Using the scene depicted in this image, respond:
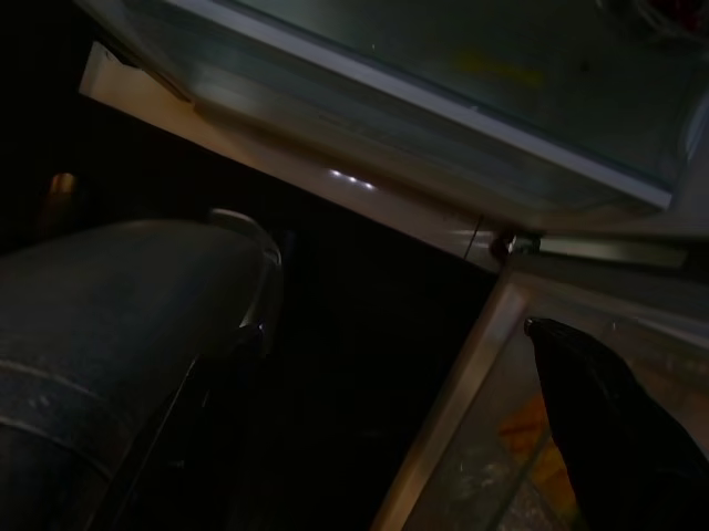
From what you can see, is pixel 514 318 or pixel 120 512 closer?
pixel 120 512

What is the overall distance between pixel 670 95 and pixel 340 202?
0.414 m

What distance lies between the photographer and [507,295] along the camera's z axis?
0.590 m

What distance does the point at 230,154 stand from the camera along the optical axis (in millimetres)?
647

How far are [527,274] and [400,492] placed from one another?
1.216 feet

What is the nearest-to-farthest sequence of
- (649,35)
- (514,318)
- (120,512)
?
(120,512) → (649,35) → (514,318)

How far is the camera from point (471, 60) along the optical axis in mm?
336

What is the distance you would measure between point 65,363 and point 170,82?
503 mm

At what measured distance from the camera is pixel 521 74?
13.39 inches

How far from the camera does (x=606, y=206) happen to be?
1.320 ft

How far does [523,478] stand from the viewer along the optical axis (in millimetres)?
272

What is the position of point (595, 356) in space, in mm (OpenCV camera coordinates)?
(46, 19, 87)

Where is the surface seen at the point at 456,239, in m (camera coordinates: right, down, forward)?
(0.151, -0.031, 0.676)

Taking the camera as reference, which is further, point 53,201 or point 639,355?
point 53,201

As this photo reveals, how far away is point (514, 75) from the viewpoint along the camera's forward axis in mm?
340

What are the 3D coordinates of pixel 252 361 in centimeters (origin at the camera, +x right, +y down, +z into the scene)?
(-2.3, 2.2, 9.8)

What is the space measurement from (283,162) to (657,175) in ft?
1.515

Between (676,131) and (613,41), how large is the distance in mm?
88

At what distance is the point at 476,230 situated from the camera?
26.56 inches

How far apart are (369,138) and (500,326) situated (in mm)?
294

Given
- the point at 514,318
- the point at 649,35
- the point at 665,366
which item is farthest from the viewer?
the point at 514,318

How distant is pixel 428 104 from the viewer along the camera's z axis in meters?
0.325

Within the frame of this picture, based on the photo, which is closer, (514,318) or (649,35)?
(649,35)
